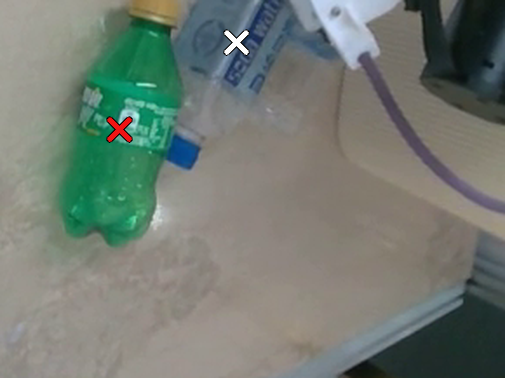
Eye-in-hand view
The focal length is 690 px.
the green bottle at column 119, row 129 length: 5.6 inches
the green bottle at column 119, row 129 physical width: 2.3 inches
